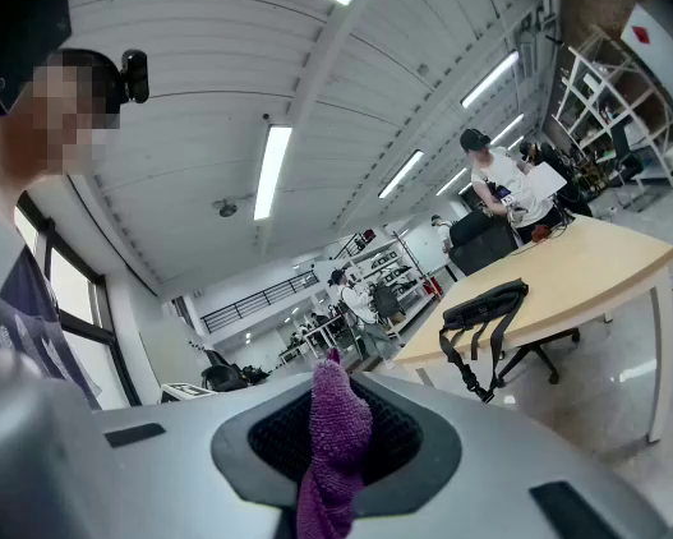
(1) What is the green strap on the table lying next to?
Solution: The strap on the table is black, not green.
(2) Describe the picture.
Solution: A tilted wide-angle view of a bright workspace shows a purple cloth in front of a grey device, a light wooden table with a black strap on it, and several people in the background.
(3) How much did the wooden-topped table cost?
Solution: Can't tell from the photo.
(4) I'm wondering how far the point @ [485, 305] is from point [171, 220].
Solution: Somewhere around 2.89 m.
